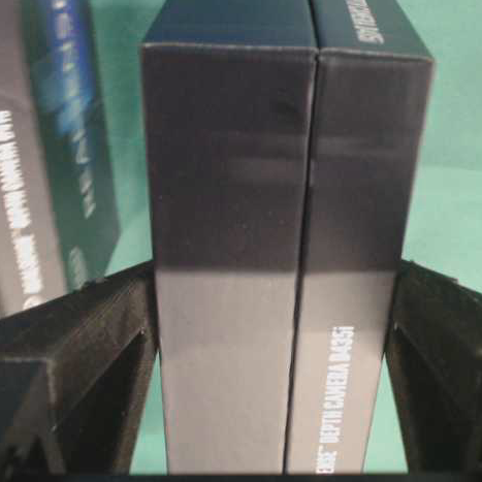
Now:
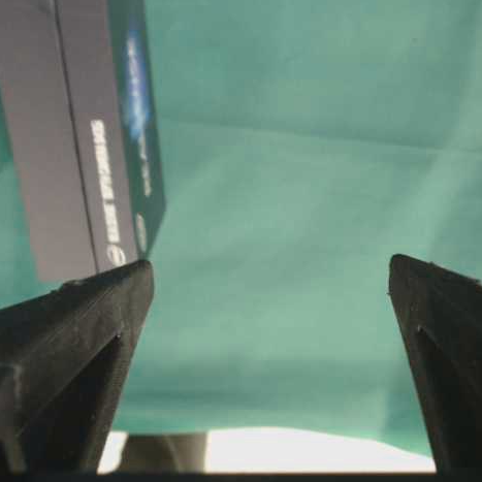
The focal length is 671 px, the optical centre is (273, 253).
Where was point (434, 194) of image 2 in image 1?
out of view
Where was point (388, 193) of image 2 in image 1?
out of view
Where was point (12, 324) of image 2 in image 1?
on the gripper
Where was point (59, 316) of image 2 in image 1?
on the gripper
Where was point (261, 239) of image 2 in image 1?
hidden
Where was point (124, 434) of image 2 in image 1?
out of view
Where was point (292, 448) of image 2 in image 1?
out of view
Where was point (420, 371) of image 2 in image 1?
on the gripper
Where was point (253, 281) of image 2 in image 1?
hidden
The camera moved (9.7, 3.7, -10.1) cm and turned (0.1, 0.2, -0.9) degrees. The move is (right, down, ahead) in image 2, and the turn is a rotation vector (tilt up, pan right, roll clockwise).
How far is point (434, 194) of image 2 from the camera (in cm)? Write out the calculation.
Same point in image 1: out of view, so can't triangulate
Depth by eye ≈ 41.8 cm
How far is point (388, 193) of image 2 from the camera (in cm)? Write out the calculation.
Same point in image 1: out of view, so can't triangulate
Depth by eye ≈ 41.7 cm
